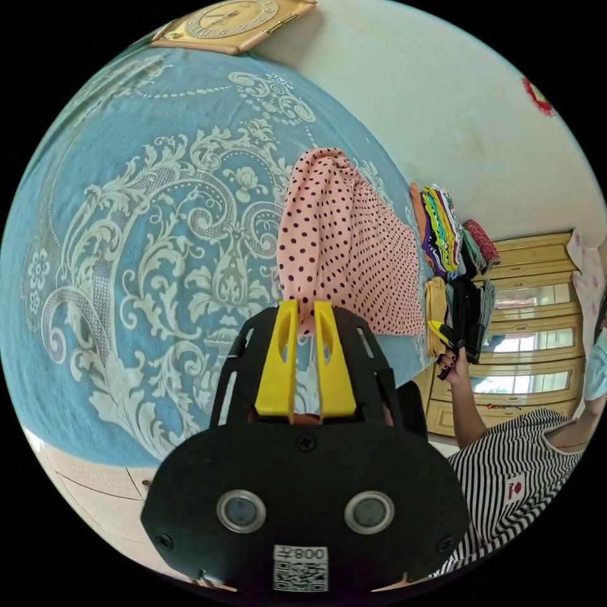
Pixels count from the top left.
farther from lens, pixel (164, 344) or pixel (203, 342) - pixel (203, 342)
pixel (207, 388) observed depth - 16 cm
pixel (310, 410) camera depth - 23 cm
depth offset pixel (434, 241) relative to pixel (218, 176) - 57 cm
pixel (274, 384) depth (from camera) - 7 cm
